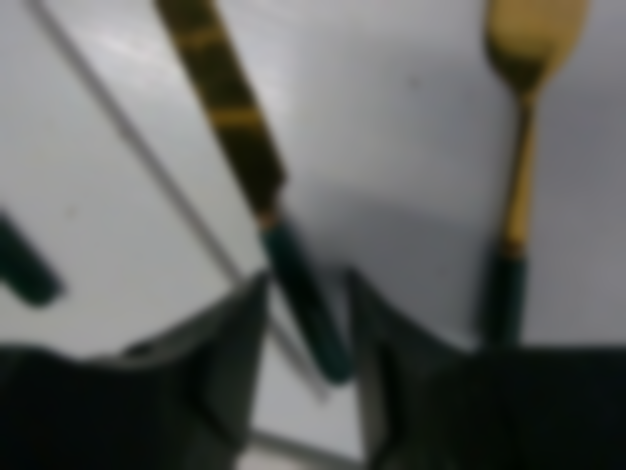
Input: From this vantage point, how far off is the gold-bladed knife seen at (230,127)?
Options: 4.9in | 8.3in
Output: 4.9in
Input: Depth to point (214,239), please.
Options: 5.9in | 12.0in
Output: 5.9in
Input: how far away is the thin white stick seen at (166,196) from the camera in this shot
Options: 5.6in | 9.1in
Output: 5.6in
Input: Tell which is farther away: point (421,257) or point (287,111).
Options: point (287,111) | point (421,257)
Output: point (421,257)
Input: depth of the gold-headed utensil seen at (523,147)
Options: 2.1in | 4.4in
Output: 4.4in
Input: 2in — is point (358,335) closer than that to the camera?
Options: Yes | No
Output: No
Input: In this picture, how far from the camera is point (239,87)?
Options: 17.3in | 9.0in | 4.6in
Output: 4.6in
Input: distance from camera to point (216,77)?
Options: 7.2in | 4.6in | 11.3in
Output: 4.6in
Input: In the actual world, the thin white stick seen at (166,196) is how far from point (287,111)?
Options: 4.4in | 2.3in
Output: 2.3in
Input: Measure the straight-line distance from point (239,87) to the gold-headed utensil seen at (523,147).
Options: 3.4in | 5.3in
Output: 3.4in
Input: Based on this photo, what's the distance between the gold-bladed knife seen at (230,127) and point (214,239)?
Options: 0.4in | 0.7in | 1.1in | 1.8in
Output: 1.8in
